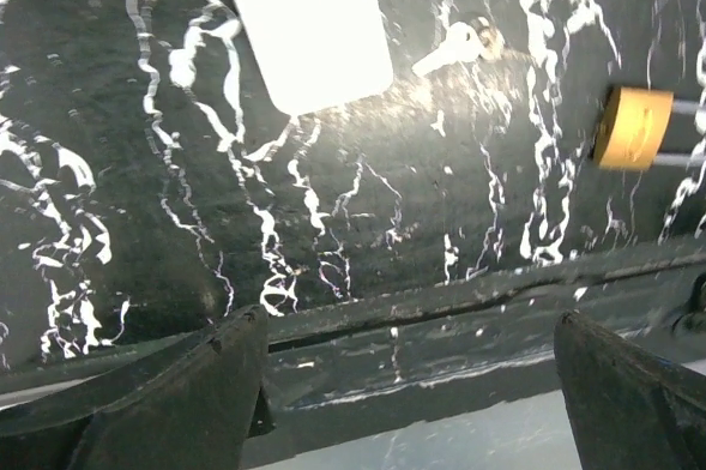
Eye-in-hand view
[request] Shifting the small silver key @ (459, 48) which way, right or left in the camera view, would widen the horizontal gap between it and the padlock @ (640, 108)?
[reply] left
[request] Reading the image from left to right, which do you come to first, the padlock @ (640, 108) or the small silver key @ (459, 48)?
[reply] the small silver key
